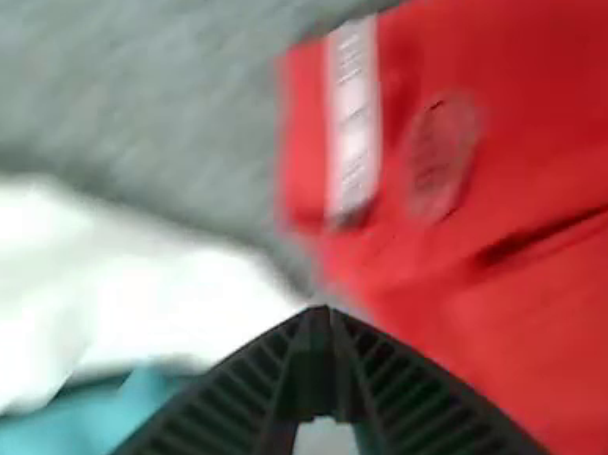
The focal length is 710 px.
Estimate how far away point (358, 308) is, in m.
0.224
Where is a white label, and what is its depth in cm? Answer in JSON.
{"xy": [351, 121], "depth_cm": 19.4}
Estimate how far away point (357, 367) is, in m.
0.113
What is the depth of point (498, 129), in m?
0.201
